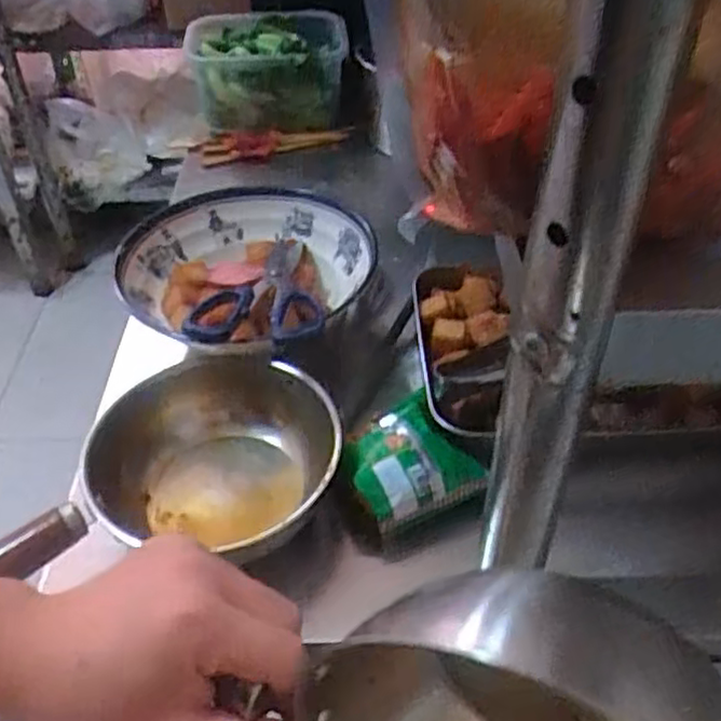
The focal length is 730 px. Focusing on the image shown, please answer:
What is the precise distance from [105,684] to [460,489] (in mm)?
261

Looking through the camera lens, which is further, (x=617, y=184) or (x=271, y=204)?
(x=271, y=204)

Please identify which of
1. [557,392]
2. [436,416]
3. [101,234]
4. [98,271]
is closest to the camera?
[557,392]

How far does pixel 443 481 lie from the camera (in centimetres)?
48.3

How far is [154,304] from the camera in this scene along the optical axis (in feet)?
1.95

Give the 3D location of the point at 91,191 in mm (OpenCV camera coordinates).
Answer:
(-723, -453, 1969)

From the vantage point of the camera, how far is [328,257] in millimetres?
645

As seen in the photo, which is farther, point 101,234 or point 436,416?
point 101,234

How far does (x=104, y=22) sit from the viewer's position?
169.2 centimetres

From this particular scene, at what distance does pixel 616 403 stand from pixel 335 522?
21.9 cm

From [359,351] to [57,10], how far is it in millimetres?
1496

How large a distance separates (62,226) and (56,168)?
0.22 m

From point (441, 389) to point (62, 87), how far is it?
6.948 ft

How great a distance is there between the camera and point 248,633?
11.04 inches

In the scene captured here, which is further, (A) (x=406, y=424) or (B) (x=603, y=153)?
(A) (x=406, y=424)

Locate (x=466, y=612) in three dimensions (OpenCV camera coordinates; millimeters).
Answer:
(37, 87, 254)

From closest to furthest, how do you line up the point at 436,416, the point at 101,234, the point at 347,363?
the point at 436,416 < the point at 347,363 < the point at 101,234

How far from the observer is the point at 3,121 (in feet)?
6.25

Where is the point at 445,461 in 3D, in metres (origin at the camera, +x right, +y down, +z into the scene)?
(0.056, 0.067, 0.489)

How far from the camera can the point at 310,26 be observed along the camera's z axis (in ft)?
2.99

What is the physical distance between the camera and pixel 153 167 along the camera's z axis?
1.98m

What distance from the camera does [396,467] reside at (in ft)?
1.58
